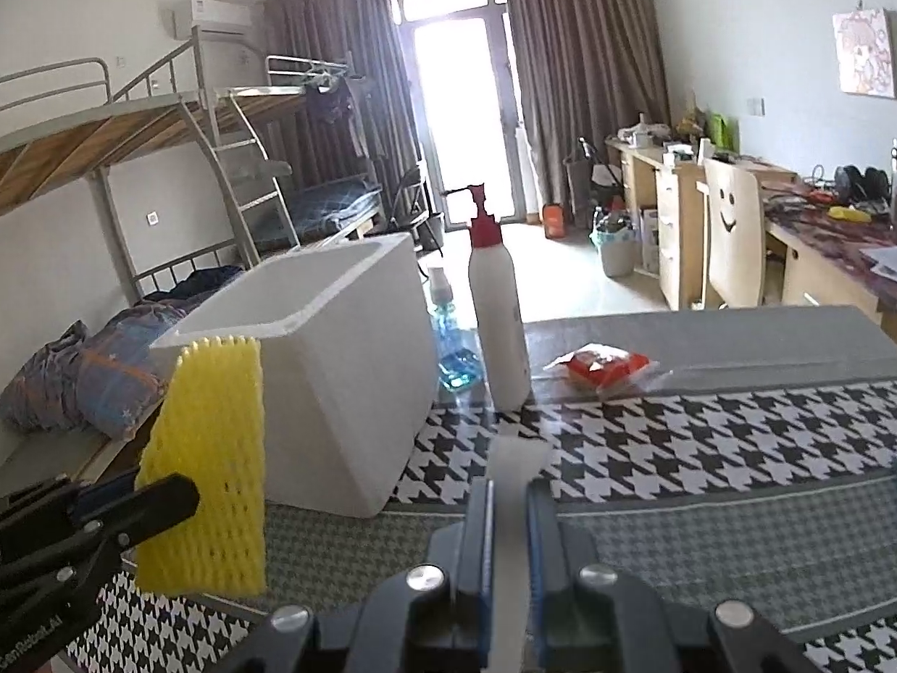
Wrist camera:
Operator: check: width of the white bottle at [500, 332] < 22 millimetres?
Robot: No.
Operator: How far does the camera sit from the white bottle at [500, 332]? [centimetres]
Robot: I'd estimate 35.7 centimetres.
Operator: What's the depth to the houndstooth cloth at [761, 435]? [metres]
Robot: Looks like 0.320 metres.
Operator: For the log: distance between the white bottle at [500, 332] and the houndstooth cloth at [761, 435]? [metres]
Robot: Approximately 0.231 metres.
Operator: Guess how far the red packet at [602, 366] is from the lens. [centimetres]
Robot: I'd estimate 39.3 centimetres.
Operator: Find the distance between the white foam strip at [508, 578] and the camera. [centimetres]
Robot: It's roughly 10.7 centimetres from the lens.
